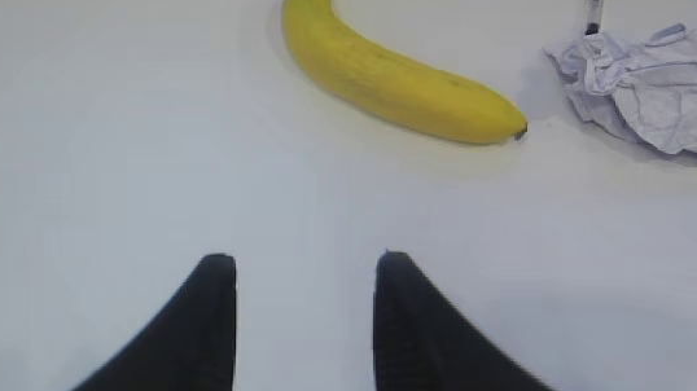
1. Is the banana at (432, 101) inside 20 cm of the manipulator's finger tips? True or false?
false
